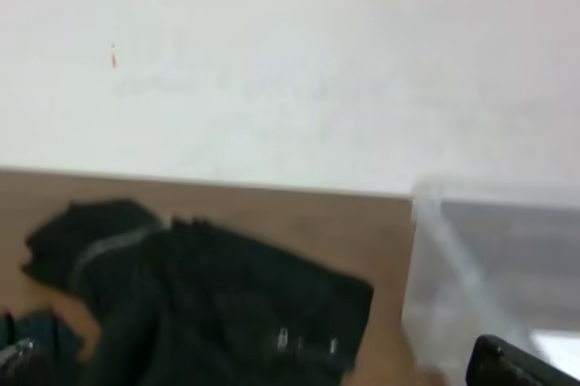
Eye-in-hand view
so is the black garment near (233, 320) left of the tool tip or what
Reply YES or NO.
YES.
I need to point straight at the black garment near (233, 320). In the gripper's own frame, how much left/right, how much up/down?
It's 0.012 m left and 0.148 m down in the gripper's frame.
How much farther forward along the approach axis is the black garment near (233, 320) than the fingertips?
Still 0.185 m.
